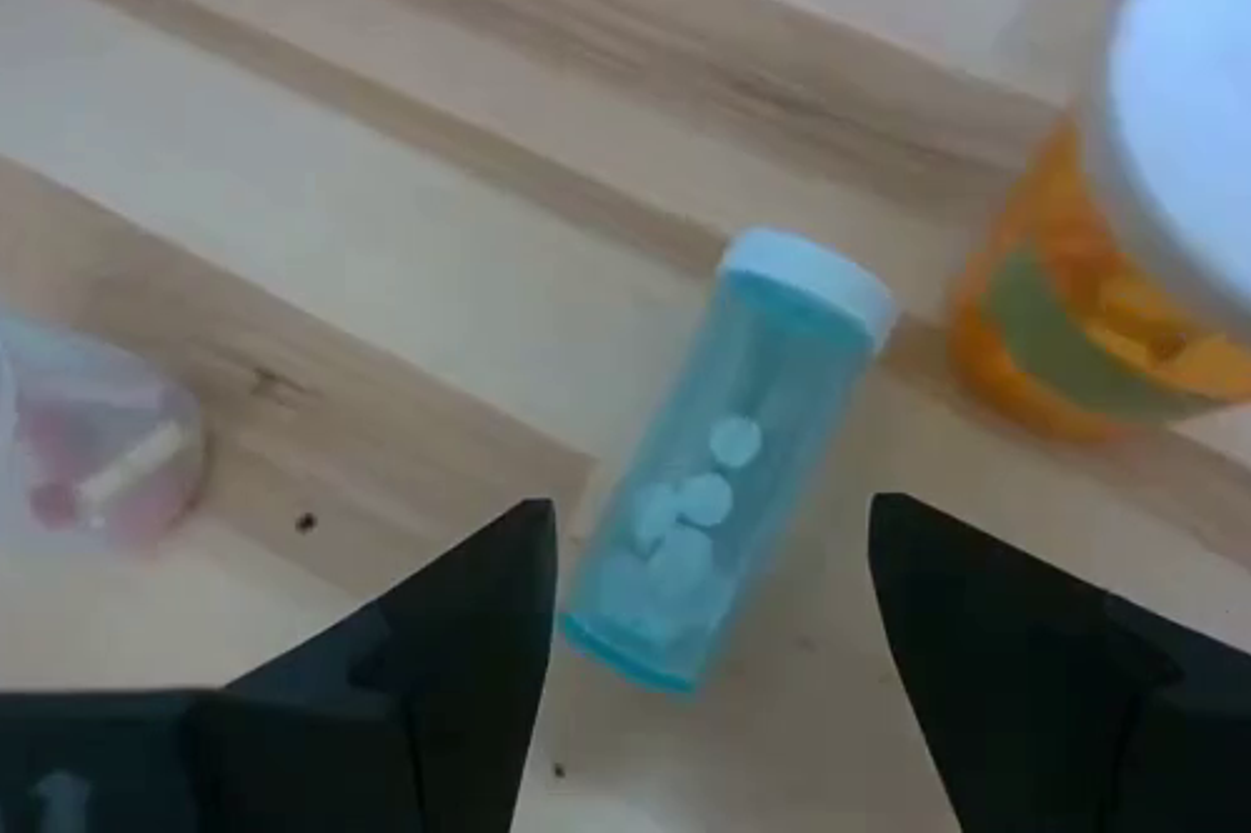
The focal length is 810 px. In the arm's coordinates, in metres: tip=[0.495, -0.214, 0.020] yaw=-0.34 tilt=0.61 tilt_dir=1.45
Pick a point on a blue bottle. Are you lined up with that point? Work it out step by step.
Blue bottle: at (706, 501)
Spot straight below the gripper: (710, 535)
Gap right in the picture ≈ 0.000 m
Gap up in the picture ≈ 0.005 m
Picture right, in the arm's axes = (cos(yaw), sin(yaw)) = (cos(-0.34), sin(-0.34)) = (0.943, -0.333)
Picture up, in the arm's axes = (-sin(yaw), cos(yaw)) = (0.333, 0.943)
Move = gap right · picture right + gap up · picture up = 0.000 · (0.943, -0.333) + 0.005 · (0.333, 0.943) = (0.002, 0.005) m
New position = tip + move = (0.495, -0.214) + (0.002, 0.005) = (0.497, -0.209) m
Distance to move = √(0.002² + 0.005²) = 0.005 m
Lined up (within 0.02 m)? 0.005 < 0.02, so yes
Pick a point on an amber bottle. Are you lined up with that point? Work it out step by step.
Amber bottle: at (1127, 308)
Spot straight below the gripper: (710, 535)
Gap right in the picture ≈ 0.043 m
Gap up in the picture ≈ 0.017 m
Picture right, in the arm's axes = (cos(yaw), sin(yaw)) = (cos(-0.34), sin(-0.34)) = (0.943, -0.333)
Picture up, in the arm's axes = (-sin(yaw), cos(yaw)) = (0.333, 0.943)
Move = gap right · picture right + gap up · picture up = 0.043 · (0.943, -0.333) + 0.017 · (0.333, 0.943) = (0.046, 0.002) m
New position = tip + move = (0.495, -0.214) + (0.046, 0.002) = (0.541, -0.212) m
Distance to move = √(0.046² + 0.002²) = 0.046 m
Lined up (within 0.02 m)? 0.046 ≥ 0.02, so no
